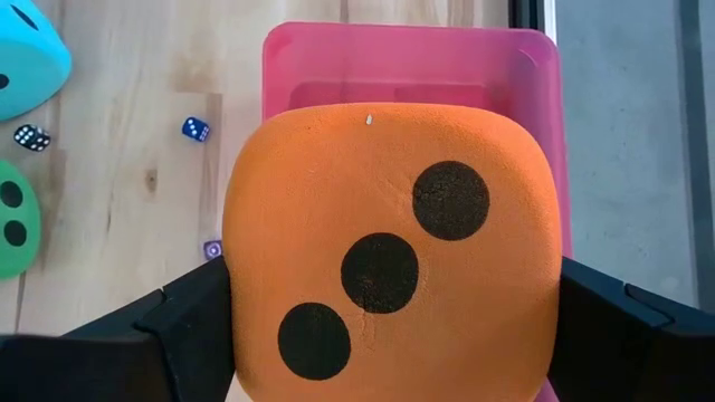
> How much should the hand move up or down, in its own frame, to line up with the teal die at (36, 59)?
58 millimetres up
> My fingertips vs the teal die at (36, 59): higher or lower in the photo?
lower
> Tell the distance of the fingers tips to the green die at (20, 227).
259 millimetres
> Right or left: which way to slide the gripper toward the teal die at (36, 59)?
left
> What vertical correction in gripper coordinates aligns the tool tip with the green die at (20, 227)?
43 millimetres down
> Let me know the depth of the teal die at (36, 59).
226 millimetres
